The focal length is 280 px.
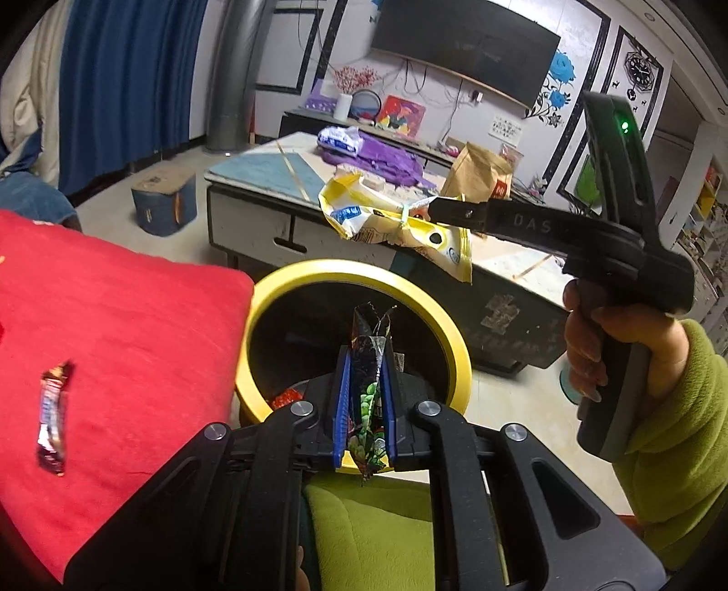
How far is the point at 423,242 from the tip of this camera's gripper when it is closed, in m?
0.09

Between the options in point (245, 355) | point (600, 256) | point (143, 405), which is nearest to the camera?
point (600, 256)

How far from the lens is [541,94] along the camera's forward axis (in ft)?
4.44

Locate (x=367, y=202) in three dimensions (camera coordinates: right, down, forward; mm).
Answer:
(3, -56, 175)

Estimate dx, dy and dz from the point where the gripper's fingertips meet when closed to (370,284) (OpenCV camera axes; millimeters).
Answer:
(9, -41, 260)

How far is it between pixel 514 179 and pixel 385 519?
2.21 m

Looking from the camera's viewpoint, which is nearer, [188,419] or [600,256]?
[600,256]

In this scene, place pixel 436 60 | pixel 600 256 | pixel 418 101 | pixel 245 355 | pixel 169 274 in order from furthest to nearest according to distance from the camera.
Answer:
pixel 418 101
pixel 436 60
pixel 245 355
pixel 169 274
pixel 600 256

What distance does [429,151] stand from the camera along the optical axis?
62.46 inches

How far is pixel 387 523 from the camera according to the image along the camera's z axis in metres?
0.18

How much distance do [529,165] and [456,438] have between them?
2.30 meters

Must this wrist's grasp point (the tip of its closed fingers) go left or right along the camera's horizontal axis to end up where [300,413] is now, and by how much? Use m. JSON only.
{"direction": "left", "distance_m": 0.018}

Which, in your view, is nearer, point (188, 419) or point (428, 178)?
point (188, 419)

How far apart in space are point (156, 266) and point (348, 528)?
0.933 ft

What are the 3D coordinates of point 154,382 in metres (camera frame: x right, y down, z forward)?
(-0.135, 0.060, 0.136)

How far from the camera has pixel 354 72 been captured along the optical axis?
152.9 cm

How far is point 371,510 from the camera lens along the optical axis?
0.654 feet

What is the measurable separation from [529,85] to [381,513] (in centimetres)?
228.1

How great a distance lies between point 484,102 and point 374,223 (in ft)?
6.83

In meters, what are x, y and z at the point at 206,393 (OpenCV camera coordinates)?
(-0.107, 0.071, 0.160)

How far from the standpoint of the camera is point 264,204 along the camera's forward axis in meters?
0.70

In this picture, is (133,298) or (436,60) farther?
(436,60)

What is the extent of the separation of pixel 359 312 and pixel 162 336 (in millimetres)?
146

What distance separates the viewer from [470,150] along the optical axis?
27.64 inches

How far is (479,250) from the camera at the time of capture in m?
0.73

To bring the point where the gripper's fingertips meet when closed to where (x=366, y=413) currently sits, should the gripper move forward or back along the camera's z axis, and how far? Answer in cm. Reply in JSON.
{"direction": "back", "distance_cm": 3.6}

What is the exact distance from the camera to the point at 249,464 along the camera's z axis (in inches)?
2.44
